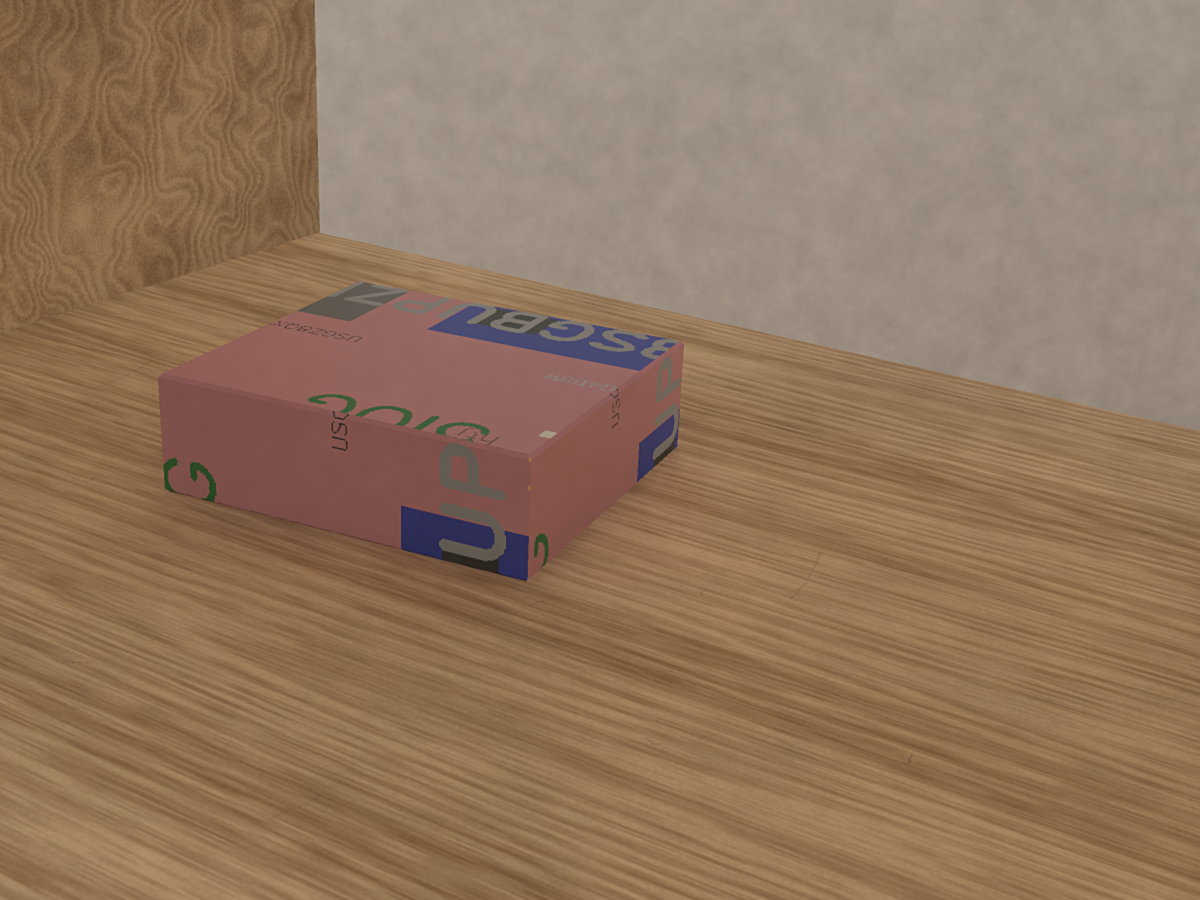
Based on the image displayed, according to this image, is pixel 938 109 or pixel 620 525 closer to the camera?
pixel 620 525

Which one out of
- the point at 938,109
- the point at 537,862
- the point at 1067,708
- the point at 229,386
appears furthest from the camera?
the point at 938,109

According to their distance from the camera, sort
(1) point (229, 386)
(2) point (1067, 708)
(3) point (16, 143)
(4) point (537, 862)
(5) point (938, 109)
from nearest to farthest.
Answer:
1. (4) point (537, 862)
2. (2) point (1067, 708)
3. (1) point (229, 386)
4. (3) point (16, 143)
5. (5) point (938, 109)

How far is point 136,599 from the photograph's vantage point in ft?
1.02

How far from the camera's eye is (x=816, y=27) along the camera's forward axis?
2944 mm

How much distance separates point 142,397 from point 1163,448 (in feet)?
0.82

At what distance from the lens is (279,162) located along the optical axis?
52.4 centimetres

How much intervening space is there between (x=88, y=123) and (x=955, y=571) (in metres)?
0.27

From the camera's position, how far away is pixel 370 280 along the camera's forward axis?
50.3cm

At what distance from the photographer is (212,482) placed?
350 millimetres

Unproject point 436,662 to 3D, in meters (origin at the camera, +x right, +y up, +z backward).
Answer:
(-0.029, -0.038, -0.296)

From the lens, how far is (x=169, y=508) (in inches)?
13.75

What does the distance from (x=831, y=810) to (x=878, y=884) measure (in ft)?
0.06

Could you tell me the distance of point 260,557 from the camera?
0.33m

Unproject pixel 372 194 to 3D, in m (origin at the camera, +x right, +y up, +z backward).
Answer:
(-0.421, 0.473, -3.081)

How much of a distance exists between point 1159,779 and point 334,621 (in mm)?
147

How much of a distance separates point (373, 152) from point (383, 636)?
283.3 cm

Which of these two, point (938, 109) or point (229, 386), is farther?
point (938, 109)

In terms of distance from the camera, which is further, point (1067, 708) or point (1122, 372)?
point (1122, 372)

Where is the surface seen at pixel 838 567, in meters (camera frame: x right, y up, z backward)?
(0.048, -0.024, -0.337)

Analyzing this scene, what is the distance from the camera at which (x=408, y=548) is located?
1.096 ft

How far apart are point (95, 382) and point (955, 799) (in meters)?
0.25

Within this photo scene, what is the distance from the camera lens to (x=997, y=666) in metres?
0.30
